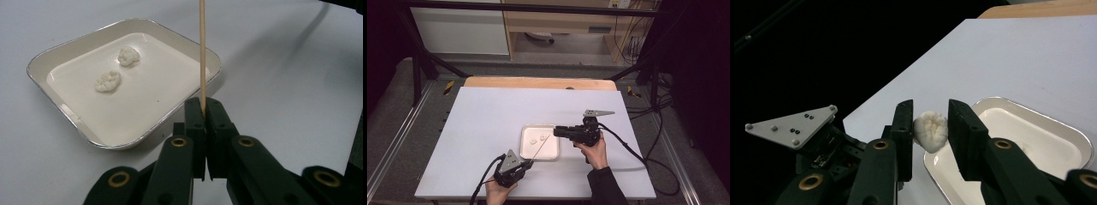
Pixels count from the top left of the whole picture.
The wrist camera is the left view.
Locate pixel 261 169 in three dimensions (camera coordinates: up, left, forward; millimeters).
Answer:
(-20, -24, 55)

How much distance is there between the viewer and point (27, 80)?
189 millimetres

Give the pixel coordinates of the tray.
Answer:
(68, 115)

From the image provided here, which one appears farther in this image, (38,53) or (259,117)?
(38,53)

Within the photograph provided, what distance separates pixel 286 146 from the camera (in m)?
0.15

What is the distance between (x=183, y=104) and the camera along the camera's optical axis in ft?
0.51

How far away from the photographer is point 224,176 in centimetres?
7.4

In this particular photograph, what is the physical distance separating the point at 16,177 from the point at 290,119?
223 millimetres

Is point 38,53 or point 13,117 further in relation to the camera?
point 38,53

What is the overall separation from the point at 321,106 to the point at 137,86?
0.18m

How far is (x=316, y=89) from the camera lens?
20.0cm

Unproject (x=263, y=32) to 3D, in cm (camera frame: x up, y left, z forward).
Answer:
(10.4, -12.2, 27.6)

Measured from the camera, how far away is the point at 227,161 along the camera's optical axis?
2.78 inches

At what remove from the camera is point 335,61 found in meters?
0.23

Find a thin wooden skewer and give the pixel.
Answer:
[202,51]

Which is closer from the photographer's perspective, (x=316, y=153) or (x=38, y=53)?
(x=316, y=153)

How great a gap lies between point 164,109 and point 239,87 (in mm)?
84

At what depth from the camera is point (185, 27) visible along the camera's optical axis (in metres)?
0.28

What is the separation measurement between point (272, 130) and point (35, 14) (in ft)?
1.17
